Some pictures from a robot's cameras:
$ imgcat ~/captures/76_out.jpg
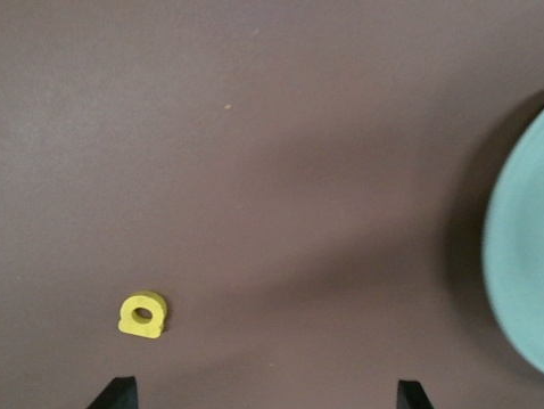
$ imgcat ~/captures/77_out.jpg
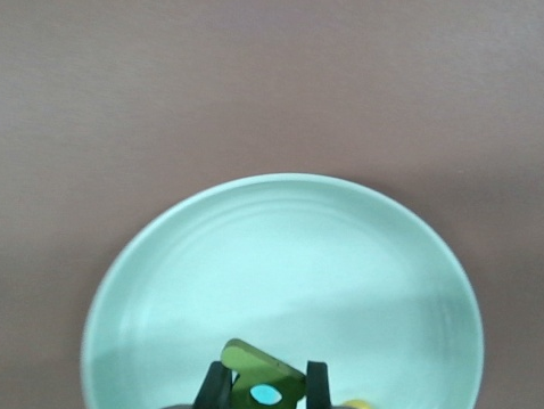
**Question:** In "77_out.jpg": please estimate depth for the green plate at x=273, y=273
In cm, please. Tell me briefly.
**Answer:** Roughly 22.8 cm from the viewpoint.

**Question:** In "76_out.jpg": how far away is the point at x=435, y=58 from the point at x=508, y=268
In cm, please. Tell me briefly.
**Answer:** Approximately 12.5 cm.

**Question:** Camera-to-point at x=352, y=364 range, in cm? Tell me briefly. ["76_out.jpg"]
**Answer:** Around 26.5 cm.

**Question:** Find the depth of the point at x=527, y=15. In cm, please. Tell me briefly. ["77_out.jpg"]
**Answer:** Somewhere near 21.7 cm.

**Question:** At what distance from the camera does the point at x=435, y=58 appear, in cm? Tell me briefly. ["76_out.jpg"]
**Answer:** 23.2 cm from the camera.

